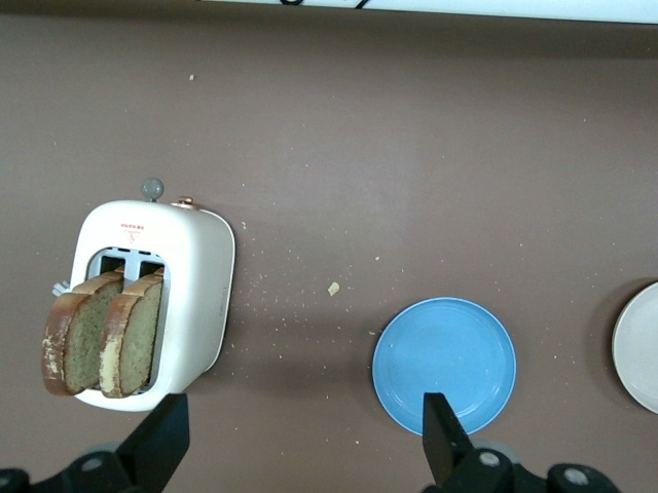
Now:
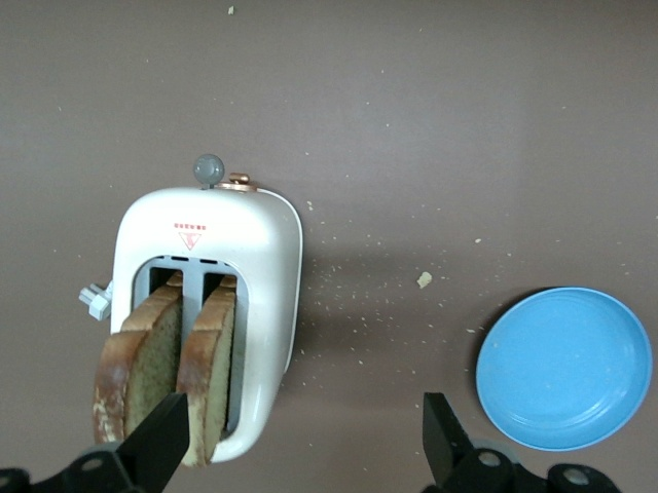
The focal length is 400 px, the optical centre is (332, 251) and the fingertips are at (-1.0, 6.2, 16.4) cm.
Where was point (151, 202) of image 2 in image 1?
[106, 208]
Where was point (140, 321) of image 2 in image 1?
[86, 288]
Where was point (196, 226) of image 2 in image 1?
[137, 226]
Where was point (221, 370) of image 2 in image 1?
[144, 331]
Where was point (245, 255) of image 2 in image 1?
[171, 249]
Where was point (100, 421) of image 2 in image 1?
[46, 352]
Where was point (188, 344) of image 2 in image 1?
[115, 301]
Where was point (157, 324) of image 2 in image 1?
[99, 292]
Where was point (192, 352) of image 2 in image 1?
[116, 306]
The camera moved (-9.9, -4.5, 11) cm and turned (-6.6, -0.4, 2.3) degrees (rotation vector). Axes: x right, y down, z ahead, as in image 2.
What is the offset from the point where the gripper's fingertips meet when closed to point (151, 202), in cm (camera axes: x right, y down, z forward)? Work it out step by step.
Match in image 1: (106, 208)
Lens distortion: small
Without the rotation = (106, 208) rotated by (6.6, 0.4, -2.3) degrees = (103, 170)
Shift in x = 103 − 151 = -48 px
Pixels from centre = 103 − 332 = -229 px
Depth = (focal length × move right − pixels from centre × move ahead) ÷ shift = (400 × (-9.9) − (-229) × 11) ÷ (-48) = (-3960 − (-2519)) ÷ (-48) = -1441 ÷ (-48) = 30.0 cm
Right of the camera = (x − centre x) × depth ÷ focal length = (151 − 332) × 30.0 ÷ 400 = -13.6 cm
Down from the camera = (y − centre y) × depth ÷ focal length = (202 − 251) × 30.0 ÷ 400 = -3.7 cm
Offset = (right, down, depth) − fingertips = (-13.6, -3.7, 30.0) − (-1.0, 6.2, 16.4) = (-12.6, -9.9, 13.6) cm
Between the fingers? no
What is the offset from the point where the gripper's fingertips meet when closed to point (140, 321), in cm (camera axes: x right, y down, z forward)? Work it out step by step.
Match in image 1: (86, 288)
Lens distortion: small
Without the rotation = (86, 288) rotated by (6.6, 0.4, -2.3) degrees = (92, 251)
Shift in y = 251 − 321 = -70 px
Pixels from centre = 251 − 251 = 0 px
Depth = (focal length × move down − pixels from centre × move ahead) ÷ shift = (400 × (-4.5) − 0 × 11) ÷ (-70) = (-1800 − 0) ÷ (-70) = -1800 ÷ (-70) = 25.7 cm
Right of the camera ≈ -12.5 cm
Down from the camera ≈ 4.6 cm
Offset = (right, down, depth) − fingertips = (-12.5, 4.6, 25.7) − (-1.0, 6.2, 16.4) = (-11.5, -1.6, 9.3) cm
Between the fingers? no
